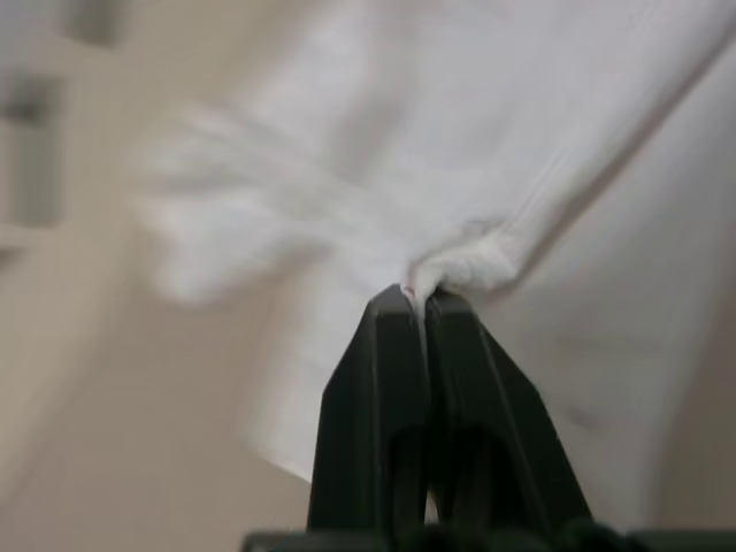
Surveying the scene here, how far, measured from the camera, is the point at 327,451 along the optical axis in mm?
60

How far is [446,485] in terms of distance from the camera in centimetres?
6.7

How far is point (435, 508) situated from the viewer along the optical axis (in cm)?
6.9

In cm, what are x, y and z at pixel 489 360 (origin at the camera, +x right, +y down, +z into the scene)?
(1.8, 1.2, 6.8)

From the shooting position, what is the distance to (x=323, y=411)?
64 mm

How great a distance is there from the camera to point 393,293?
8.6cm

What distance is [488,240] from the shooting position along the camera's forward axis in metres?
0.101

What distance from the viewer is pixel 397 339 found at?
0.071m

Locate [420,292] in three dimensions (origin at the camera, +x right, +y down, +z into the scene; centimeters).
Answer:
(1.0, 0.3, 8.8)

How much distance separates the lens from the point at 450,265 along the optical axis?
0.309 feet

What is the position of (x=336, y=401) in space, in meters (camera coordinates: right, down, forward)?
(-0.005, 0.018, 0.065)

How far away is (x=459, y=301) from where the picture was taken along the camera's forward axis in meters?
0.081
